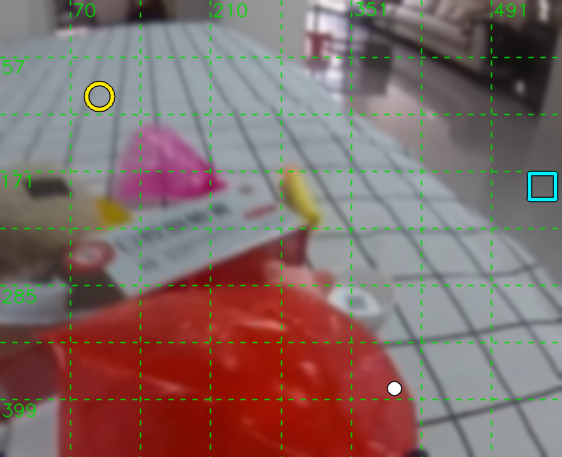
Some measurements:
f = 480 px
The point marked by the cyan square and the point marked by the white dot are 275.5 cm apart.
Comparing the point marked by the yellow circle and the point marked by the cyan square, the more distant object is the point marked by the cyan square.
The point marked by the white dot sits 11.4 cm from the camera.
